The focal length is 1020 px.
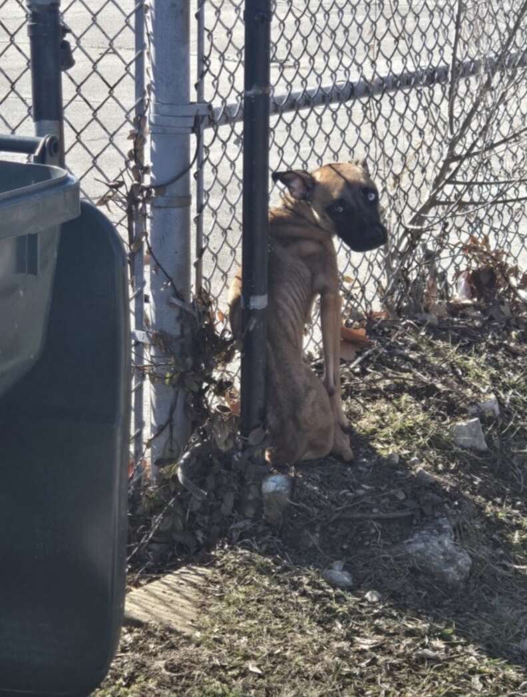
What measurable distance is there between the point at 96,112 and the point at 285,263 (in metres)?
0.90

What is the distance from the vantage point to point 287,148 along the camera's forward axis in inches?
412

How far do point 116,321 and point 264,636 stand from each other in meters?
1.31

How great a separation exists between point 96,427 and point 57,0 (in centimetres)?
136

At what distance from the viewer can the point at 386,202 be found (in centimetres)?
552

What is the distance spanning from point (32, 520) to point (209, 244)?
5424 mm

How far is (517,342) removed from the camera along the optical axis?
4.98m

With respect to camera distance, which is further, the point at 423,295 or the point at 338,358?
the point at 423,295

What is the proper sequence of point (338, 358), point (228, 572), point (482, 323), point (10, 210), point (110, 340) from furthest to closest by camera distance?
point (482, 323) → point (338, 358) → point (228, 572) → point (110, 340) → point (10, 210)

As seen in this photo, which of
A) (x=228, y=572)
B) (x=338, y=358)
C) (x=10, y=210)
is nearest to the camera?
(x=10, y=210)

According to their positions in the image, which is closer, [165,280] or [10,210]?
[10,210]

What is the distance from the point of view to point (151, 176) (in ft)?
11.5

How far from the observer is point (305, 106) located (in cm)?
415

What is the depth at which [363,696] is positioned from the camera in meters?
2.76

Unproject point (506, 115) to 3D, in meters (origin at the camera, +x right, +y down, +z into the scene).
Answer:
(1.32, -1.26, 5.56)

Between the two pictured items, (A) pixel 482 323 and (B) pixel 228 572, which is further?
(A) pixel 482 323

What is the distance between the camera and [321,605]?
3.12 metres

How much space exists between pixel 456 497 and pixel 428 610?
62 centimetres

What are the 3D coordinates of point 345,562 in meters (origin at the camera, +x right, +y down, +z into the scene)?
(0.27, 0.70, 3.34)

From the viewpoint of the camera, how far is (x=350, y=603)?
313 centimetres

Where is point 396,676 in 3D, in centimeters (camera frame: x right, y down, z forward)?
(37, 91, 284)

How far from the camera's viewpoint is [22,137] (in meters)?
2.29

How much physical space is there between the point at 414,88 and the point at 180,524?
102 inches
